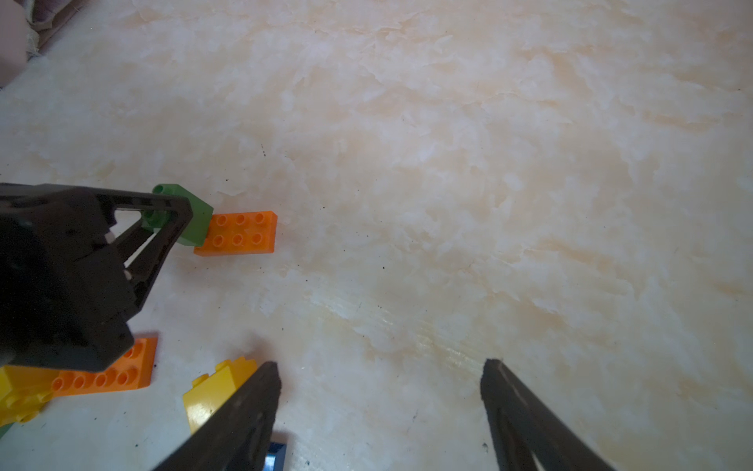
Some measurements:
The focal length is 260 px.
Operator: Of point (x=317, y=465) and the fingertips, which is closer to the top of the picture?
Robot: The fingertips are closer to the top edge than point (x=317, y=465).
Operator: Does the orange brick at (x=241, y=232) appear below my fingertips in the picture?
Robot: No.
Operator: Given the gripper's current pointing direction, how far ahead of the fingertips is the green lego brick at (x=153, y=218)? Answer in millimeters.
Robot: 89 millimeters along the approach axis.
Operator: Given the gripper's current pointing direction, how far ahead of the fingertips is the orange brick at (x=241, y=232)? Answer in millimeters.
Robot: 124 millimeters along the approach axis.
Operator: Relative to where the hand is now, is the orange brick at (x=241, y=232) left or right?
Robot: I'm going with left.
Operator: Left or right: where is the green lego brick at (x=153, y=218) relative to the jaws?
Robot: Looks like left.
